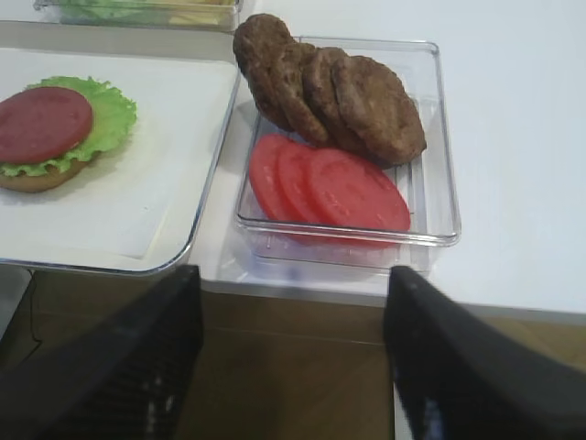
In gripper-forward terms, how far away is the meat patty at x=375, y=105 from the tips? 8.7 in
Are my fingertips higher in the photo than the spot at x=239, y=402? Yep
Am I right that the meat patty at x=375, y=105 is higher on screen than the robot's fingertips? Yep
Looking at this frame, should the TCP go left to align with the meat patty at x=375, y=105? Nope
